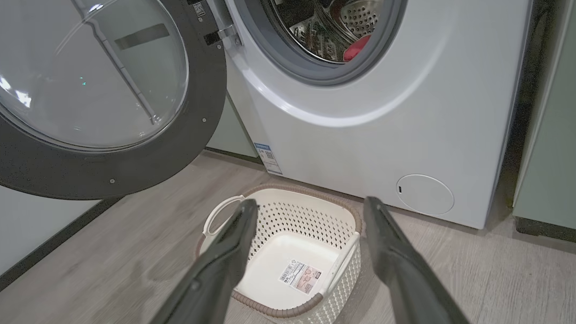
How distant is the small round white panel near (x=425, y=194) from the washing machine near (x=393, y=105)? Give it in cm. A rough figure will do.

21 cm

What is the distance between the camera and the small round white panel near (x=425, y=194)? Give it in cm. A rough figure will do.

51 cm

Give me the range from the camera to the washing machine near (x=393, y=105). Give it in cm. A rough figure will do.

43 cm

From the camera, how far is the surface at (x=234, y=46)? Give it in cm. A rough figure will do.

59 cm

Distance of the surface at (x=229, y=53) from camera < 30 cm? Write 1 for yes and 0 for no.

0

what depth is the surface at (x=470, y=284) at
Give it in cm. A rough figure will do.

43 cm

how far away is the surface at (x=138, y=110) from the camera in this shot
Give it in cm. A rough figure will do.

47 cm

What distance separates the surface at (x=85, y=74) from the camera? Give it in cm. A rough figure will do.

41 cm

